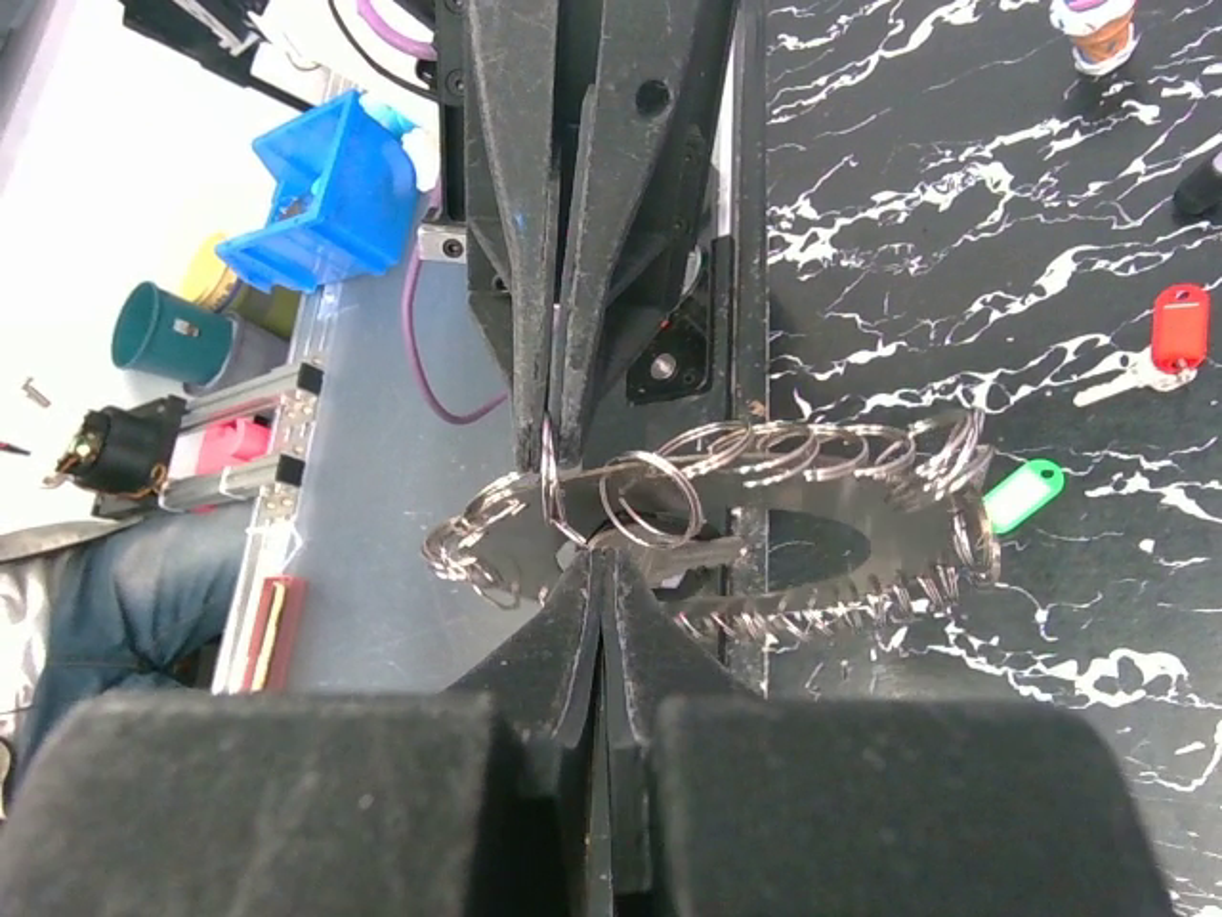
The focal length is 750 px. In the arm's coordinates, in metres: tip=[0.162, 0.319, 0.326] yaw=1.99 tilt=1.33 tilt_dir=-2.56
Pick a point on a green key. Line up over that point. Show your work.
Green key: at (1037, 482)
Where the gripper would land: (939, 705)
Error right in the picture ≈ 0.069 m
Error up in the picture ≈ 0.107 m
Picture right, in the arm's axes = (cos(yaw), sin(yaw)) = (cos(1.99), sin(1.99)) = (-0.407, 0.913)
Picture up, in the arm's axes = (-sin(yaw), cos(yaw)) = (-0.913, -0.407)
Move = error right * picture right + error up * picture up = 0.069 * (-0.407, 0.913) + 0.107 * (-0.913, -0.407) = (-0.126, 0.019) m
New position = tip + move = (0.162, 0.319) + (-0.126, 0.019) = (0.036, 0.338) m
Distance to move = sqrt((-0.126)^2 + 0.019^2) = 0.127 m
Lined up before moving (within 0.02 m)? 0.127 >= 0.02, so no
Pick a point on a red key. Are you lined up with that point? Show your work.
Red key: at (1180, 306)
Where the gripper would land: (939, 705)
Error right in the picture ≈ 0.149 m
Error up in the picture ≈ 0.183 m
Picture right, in the arm's axes = (cos(yaw), sin(yaw)) = (cos(1.99), sin(1.99)) = (-0.407, 0.913)
Picture up, in the arm's axes = (-sin(yaw), cos(yaw)) = (-0.913, -0.407)
Move = error right * picture right + error up * picture up = 0.149 * (-0.407, 0.913) + 0.183 * (-0.913, -0.407) = (-0.228, 0.062) m
New position = tip + move = (0.162, 0.319) + (-0.228, 0.062) = (-0.066, 0.381) m
Distance to move = sqrt((-0.228)^2 + 0.062^2) = 0.236 m
Lined up (within 0.02 m)? 0.236 >= 0.02, so no
